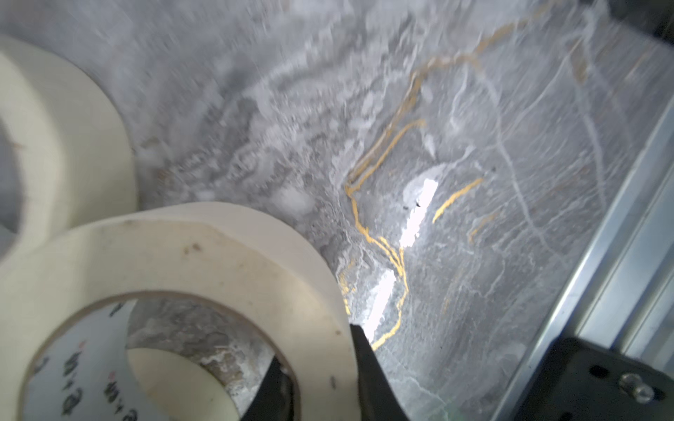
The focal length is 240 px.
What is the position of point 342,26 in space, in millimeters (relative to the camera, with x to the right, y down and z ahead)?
(8, -81, 114)

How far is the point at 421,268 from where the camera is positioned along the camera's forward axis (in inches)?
5.21

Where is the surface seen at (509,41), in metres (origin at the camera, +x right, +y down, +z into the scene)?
(0.089, -0.074, 0.113)

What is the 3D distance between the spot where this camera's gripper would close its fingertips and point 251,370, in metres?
0.081

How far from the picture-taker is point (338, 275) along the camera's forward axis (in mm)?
135

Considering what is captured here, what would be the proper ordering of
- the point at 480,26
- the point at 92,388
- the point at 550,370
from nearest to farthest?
the point at 92,388, the point at 480,26, the point at 550,370

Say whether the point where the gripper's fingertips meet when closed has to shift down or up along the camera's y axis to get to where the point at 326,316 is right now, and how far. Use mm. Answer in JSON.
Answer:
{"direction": "up", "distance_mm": 23}

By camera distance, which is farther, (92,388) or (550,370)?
(550,370)

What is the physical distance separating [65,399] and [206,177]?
9.1 centimetres

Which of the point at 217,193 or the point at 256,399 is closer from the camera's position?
the point at 256,399

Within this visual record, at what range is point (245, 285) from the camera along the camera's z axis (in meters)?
0.061

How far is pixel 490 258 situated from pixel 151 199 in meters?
0.190

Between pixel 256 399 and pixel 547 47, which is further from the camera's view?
pixel 547 47

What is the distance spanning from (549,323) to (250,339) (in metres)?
0.175

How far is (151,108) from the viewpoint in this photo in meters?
0.123

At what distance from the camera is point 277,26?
11.5 cm

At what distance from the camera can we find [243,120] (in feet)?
0.401

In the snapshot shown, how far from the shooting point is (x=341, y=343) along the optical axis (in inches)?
2.52

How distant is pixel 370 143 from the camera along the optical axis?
122 millimetres

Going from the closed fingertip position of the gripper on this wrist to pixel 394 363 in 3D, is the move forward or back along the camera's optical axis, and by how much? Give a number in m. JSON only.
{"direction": "forward", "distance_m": 0.047}

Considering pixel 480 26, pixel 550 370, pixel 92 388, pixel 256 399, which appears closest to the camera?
pixel 256 399

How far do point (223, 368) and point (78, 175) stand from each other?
122mm

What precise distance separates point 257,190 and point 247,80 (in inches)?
2.05

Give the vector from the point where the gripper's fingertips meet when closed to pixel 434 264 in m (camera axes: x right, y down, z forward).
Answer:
(0.060, -0.020, 0.037)

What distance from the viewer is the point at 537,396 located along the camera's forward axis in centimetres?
14.3

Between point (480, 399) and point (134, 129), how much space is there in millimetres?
246

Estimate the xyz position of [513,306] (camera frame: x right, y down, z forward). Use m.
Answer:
(0.107, 0.053, 0.135)
